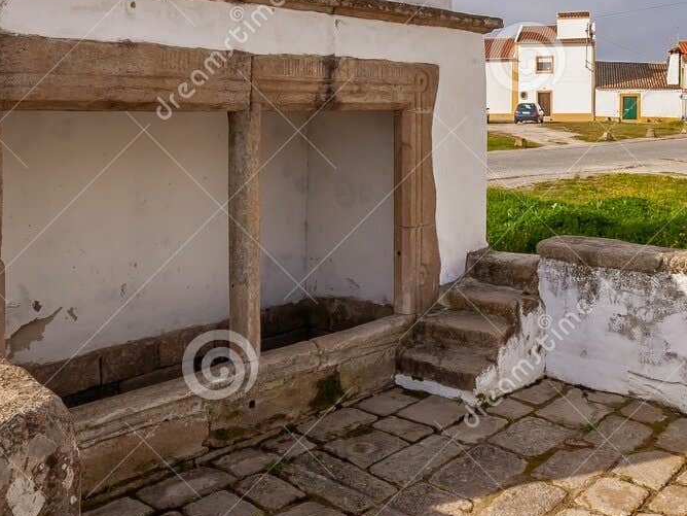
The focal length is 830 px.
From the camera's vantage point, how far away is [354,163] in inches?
288

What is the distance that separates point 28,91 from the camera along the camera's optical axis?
14.0ft

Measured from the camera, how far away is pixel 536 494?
468 centimetres

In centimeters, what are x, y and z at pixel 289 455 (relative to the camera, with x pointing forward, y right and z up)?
(527, -33, -124)

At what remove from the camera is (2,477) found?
2201 millimetres

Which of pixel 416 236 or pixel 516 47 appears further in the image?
pixel 516 47

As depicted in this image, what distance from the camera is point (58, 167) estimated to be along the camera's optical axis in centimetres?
621

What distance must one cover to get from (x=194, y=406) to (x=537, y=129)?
34.9m

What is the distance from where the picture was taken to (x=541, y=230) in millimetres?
7741

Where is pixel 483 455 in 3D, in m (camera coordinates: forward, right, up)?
(5.24, 0.90, -1.25)

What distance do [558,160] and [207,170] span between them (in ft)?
57.6

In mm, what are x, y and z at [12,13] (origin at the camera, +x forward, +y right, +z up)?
(4183, -1652, 1226)

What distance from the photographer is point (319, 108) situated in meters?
5.86

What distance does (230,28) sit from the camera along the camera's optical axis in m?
5.22

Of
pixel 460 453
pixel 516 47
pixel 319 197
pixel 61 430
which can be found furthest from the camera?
pixel 516 47

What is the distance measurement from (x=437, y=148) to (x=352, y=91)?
1.08 metres

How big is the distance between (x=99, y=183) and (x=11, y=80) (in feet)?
7.50

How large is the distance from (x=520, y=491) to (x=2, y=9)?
12.4 ft

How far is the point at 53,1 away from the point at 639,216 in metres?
5.64

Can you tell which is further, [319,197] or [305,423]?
[319,197]

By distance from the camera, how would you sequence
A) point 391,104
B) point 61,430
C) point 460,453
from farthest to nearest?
1. point 391,104
2. point 460,453
3. point 61,430

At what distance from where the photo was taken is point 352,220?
7.40 meters

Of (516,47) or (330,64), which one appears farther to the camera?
(516,47)
